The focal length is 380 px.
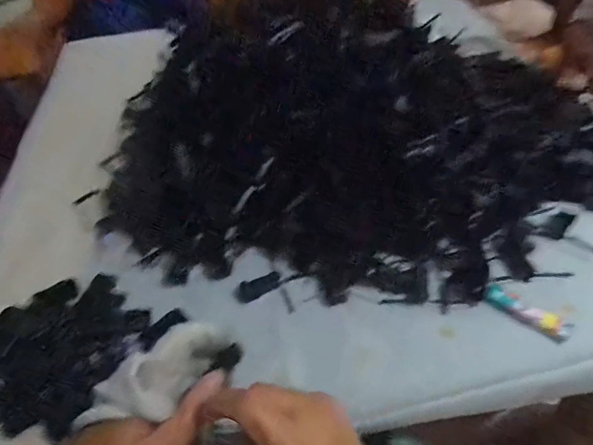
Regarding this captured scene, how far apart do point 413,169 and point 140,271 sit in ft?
1.066

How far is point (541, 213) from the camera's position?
17.03 inches

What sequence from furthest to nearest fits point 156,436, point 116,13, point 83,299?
1. point 116,13
2. point 83,299
3. point 156,436

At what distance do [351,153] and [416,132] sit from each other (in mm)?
73

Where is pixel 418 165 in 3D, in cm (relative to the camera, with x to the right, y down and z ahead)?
(13.3, -6.1, 41.1)

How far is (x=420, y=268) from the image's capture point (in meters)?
0.399

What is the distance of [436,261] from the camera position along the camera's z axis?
1.317 ft

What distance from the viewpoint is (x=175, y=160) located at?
0.460 meters

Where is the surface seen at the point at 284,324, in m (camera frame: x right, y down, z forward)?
(-0.013, 0.104, 0.379)

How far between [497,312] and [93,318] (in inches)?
15.97

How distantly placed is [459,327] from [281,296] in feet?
0.599

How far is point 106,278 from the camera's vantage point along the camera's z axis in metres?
0.419

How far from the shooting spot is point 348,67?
15.97 inches

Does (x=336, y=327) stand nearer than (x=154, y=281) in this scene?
Yes

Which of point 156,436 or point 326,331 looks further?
point 326,331

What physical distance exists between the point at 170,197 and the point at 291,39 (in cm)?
22.4

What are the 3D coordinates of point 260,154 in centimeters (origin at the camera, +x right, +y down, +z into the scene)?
(-4.1, -7.6, 43.7)

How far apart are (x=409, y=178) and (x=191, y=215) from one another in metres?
0.253

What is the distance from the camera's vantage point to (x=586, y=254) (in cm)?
39.9

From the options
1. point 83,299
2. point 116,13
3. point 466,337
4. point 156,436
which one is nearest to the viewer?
point 156,436

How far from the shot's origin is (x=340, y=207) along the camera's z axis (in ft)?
1.370

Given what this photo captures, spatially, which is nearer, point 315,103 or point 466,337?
point 466,337

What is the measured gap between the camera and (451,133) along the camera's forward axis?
16.30 inches
